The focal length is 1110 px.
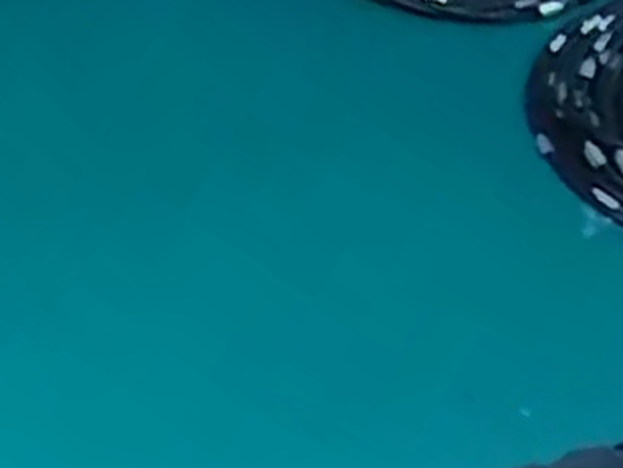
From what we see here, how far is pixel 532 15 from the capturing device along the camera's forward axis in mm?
765

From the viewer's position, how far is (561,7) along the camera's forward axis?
0.763 metres

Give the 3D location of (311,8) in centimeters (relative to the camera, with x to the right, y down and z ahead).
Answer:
(0.0, -17.0, 83.6)

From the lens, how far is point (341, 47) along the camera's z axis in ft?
2.754

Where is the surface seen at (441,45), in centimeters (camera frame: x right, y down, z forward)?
(9.1, -13.4, 79.2)

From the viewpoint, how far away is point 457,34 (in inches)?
30.59

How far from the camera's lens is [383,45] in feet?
2.670

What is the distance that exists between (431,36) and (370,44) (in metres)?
0.053

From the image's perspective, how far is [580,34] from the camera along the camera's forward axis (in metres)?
0.736

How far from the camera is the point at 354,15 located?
80.6 centimetres

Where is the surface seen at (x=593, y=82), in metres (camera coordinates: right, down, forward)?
(0.170, -0.092, 0.681)

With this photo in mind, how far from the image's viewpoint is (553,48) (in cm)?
72.3

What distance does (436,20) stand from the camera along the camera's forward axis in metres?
0.772
